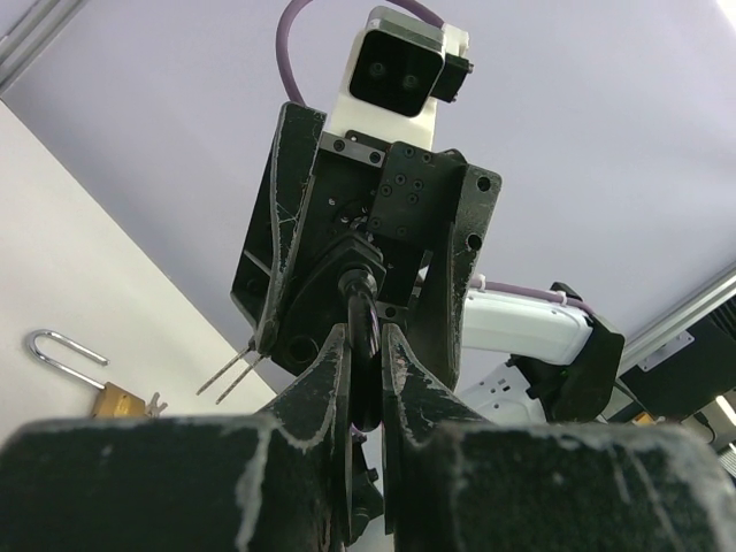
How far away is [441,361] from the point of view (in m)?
0.190

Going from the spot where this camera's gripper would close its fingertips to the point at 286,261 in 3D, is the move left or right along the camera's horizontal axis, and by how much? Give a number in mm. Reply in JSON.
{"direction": "left", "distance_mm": 35}

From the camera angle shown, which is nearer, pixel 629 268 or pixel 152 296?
pixel 152 296

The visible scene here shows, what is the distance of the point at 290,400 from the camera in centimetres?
8.6

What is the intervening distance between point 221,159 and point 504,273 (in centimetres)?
50.9

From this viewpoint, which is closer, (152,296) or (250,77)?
(152,296)

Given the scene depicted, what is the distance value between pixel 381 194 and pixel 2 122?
2.208ft

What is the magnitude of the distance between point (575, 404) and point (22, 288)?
22.80 inches

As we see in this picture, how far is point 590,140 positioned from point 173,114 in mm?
675

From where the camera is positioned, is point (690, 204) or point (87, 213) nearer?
point (87, 213)

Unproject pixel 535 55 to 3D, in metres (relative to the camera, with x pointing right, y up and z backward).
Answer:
(0.249, 0.341, -0.691)

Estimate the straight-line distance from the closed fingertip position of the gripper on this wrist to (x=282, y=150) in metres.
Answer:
0.103

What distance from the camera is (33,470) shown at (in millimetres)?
32

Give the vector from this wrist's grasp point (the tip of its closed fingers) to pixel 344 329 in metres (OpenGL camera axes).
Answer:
(-0.007, 0.003, 0.013)

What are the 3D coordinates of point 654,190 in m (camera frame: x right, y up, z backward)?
(0.460, 0.140, -0.731)

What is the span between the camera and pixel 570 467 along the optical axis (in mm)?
32

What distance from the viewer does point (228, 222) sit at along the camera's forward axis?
754 millimetres

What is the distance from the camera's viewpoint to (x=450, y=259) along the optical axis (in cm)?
21.1

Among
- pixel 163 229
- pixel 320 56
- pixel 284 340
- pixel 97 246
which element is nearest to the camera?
pixel 284 340

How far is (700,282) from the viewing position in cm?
76.3

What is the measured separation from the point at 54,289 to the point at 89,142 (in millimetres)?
353

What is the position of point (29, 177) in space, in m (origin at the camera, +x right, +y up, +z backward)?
(-0.456, 0.129, -0.585)

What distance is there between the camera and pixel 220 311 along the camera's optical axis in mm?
786

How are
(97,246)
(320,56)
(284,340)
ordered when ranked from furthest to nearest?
1. (320,56)
2. (97,246)
3. (284,340)

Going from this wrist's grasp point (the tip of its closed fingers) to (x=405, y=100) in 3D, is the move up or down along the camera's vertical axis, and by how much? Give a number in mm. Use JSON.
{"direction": "up", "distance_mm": 112}

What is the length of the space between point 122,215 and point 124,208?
13 millimetres

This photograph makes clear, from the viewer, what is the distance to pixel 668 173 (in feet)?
2.378
